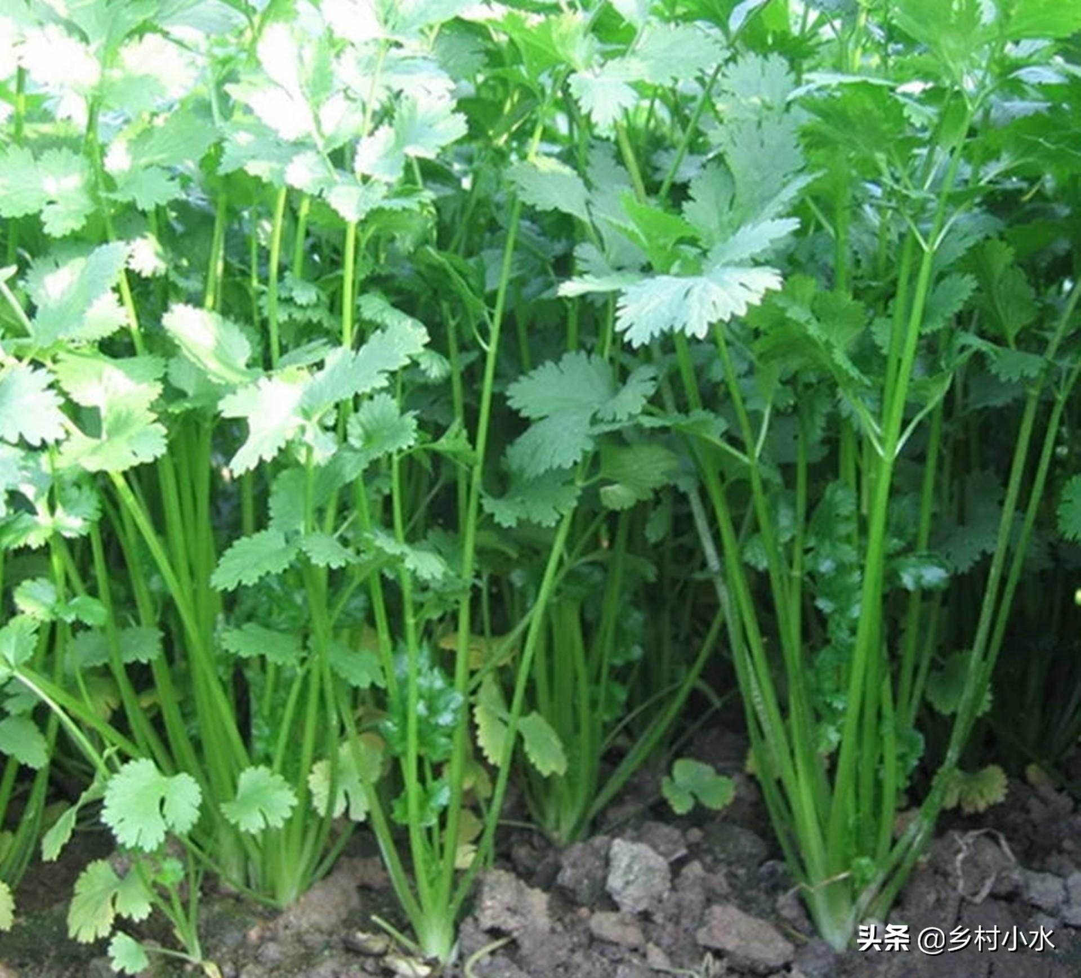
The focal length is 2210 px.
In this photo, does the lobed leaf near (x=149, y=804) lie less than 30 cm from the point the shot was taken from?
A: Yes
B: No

B: No

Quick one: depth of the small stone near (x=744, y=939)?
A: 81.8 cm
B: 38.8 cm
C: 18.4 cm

A: 81.8 cm

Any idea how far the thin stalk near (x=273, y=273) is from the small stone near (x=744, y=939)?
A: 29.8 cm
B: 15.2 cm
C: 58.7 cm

A: 29.8 cm

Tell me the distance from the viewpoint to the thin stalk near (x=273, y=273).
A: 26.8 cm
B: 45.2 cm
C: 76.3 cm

C: 76.3 cm

